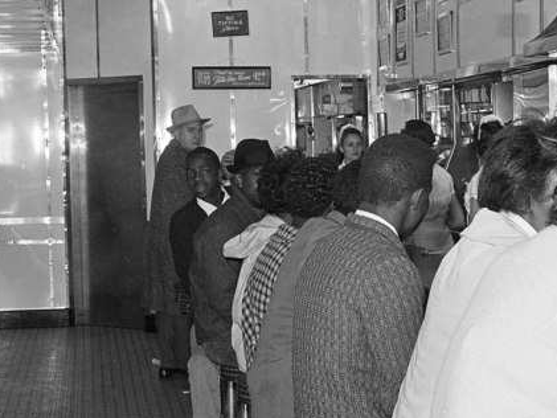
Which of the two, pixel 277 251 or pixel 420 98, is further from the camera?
pixel 420 98

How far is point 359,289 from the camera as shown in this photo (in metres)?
2.98

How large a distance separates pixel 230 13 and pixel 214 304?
712 centimetres

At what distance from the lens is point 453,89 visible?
10.1m

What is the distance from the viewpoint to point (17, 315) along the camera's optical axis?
12.6 m

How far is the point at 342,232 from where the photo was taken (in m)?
3.16

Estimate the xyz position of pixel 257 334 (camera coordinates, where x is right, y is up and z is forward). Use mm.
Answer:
(-74, -439, 4337)

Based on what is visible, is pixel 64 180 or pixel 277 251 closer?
pixel 277 251

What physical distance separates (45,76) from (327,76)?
2872 millimetres

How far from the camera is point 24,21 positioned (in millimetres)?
10024

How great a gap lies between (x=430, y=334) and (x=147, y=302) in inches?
253

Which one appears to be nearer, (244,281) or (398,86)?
(244,281)

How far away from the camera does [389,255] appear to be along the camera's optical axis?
3.01 metres

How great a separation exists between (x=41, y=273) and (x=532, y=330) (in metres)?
11.2

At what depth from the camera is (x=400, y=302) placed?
2982mm

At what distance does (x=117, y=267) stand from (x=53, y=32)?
255 cm

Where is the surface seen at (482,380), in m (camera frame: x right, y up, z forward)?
(0.29, -0.24, 1.73)

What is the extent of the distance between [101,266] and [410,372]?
10.2 metres

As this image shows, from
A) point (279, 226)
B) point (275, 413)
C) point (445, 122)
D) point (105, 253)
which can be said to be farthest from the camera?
point (105, 253)

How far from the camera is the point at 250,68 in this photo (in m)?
12.1

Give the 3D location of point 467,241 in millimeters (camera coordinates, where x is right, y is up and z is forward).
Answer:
(415, -71, 2691)

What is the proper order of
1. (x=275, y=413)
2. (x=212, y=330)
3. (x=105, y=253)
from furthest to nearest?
(x=105, y=253) → (x=212, y=330) → (x=275, y=413)

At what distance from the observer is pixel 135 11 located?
12078mm
